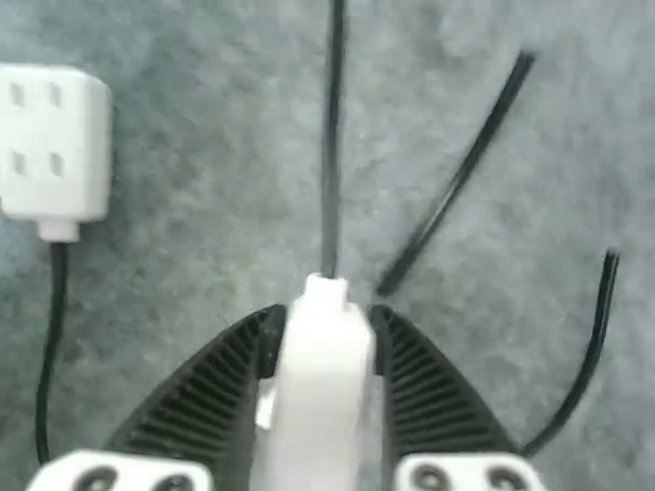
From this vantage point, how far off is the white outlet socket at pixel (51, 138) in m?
0.148 metres.
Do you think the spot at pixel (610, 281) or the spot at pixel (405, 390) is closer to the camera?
The spot at pixel (405, 390).
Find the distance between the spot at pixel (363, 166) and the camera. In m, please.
0.174 metres.
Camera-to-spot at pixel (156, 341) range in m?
0.175 metres.
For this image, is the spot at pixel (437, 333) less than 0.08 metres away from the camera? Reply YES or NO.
NO.
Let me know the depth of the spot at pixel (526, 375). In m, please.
0.185 metres.
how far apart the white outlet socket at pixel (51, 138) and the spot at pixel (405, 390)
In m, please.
0.134 metres.
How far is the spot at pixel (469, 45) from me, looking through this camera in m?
0.174 metres.
